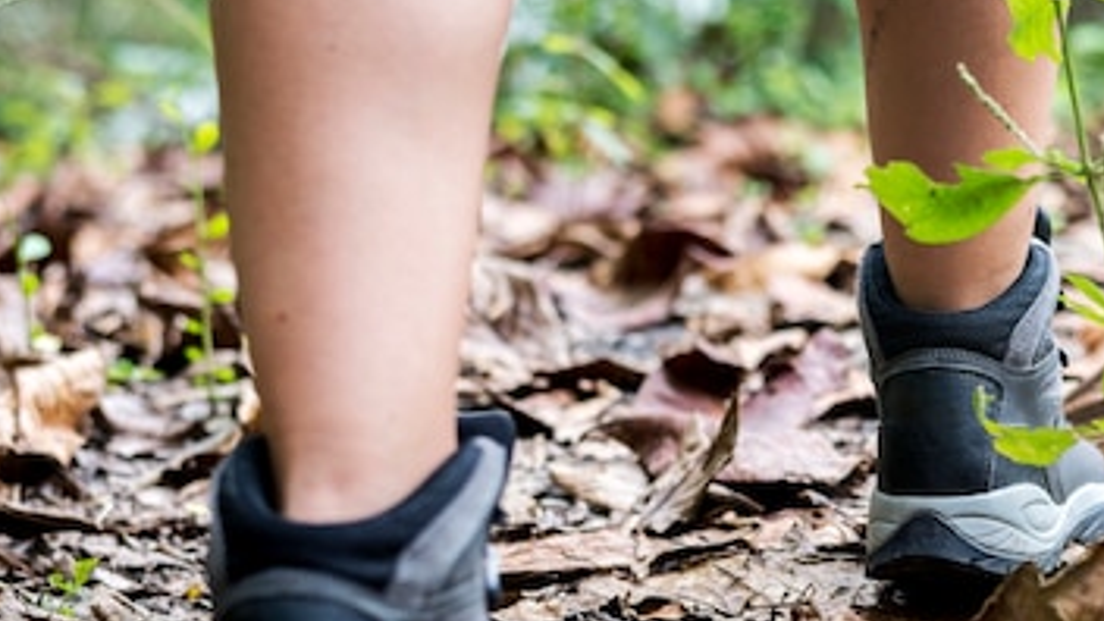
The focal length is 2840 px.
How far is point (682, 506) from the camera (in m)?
1.372
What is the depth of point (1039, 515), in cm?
119.0
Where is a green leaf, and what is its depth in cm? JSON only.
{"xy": [945, 199], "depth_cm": 97.8}
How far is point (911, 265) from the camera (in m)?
1.184
